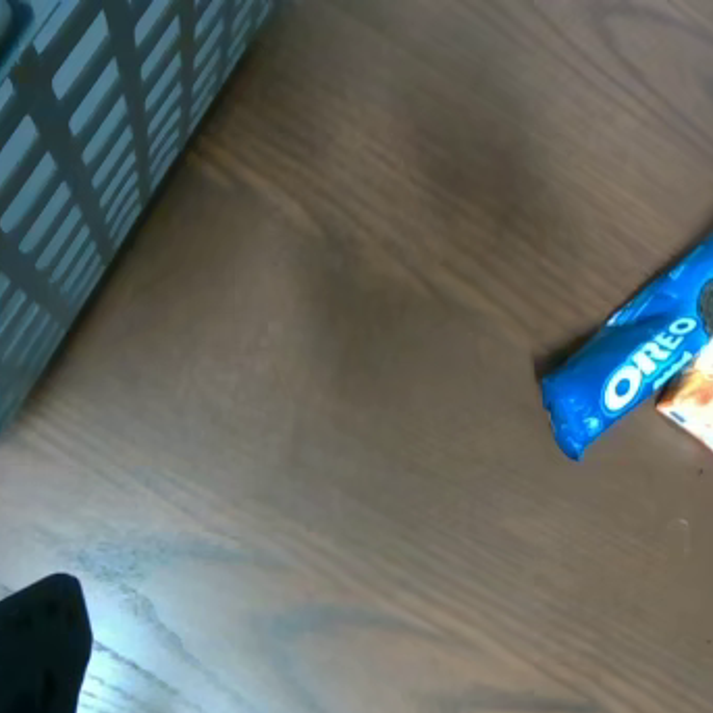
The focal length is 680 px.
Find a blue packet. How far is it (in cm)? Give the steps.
Position in the image: (653, 335)
Edge pixels: (626, 305), (680, 369)
Size in the image = sqrt((680 - 626)^2 + (369 - 305)^2) = 84 px
Actual size: about 5.4 cm
Depth = focal length * actual size / size in the image = 680 * 5.4 / 84 = 43.7 cm
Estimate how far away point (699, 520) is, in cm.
44.3
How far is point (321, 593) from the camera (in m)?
0.383
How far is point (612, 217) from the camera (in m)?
0.457
